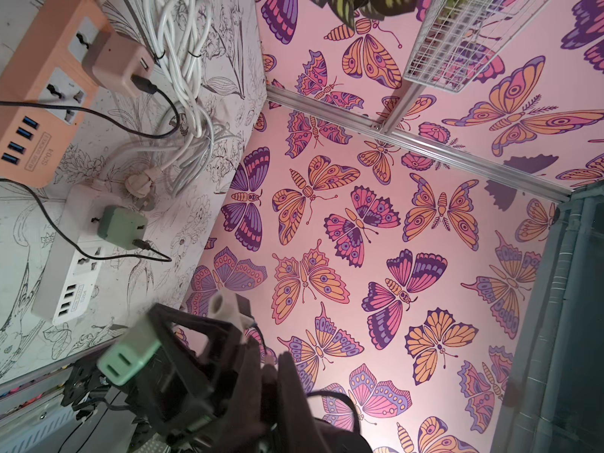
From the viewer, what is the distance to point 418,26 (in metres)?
0.529

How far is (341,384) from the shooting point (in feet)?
2.522

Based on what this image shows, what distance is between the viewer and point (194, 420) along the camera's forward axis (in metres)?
0.199

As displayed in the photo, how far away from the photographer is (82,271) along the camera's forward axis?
0.279 m

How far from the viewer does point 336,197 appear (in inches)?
32.70

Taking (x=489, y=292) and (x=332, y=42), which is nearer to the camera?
(x=332, y=42)

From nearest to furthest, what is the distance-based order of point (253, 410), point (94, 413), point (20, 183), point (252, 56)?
point (253, 410) → point (20, 183) → point (94, 413) → point (252, 56)

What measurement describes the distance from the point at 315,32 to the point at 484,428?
106.7 centimetres

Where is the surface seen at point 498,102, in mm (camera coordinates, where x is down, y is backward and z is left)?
(-266, -637, -441)

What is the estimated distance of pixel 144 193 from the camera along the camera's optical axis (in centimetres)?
34.4

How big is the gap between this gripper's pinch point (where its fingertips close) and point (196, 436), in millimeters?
176

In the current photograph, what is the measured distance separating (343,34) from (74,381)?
0.816 meters

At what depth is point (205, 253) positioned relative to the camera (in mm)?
794

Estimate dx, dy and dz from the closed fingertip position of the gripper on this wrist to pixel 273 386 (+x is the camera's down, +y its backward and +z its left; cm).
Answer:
(-0.4, 1.9, -0.4)

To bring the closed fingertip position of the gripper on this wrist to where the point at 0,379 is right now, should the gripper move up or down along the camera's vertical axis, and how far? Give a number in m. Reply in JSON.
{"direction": "down", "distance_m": 0.119}

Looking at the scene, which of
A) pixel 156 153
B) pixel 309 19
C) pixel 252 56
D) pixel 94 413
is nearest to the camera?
pixel 156 153

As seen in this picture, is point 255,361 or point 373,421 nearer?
point 255,361

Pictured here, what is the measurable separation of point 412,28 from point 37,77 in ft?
2.025

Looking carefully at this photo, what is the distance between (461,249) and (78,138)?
0.932 metres

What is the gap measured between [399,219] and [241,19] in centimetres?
65.3

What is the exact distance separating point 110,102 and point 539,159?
98.0cm

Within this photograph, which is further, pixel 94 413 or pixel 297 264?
pixel 297 264

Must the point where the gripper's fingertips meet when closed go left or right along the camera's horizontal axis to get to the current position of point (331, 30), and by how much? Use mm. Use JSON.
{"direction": "right", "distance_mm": 76}

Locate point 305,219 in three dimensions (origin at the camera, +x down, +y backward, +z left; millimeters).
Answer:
(-20, -819, -3)

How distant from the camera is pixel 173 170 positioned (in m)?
0.447

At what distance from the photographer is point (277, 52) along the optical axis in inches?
27.29

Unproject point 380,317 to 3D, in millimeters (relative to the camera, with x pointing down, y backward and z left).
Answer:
(253, -795, -225)
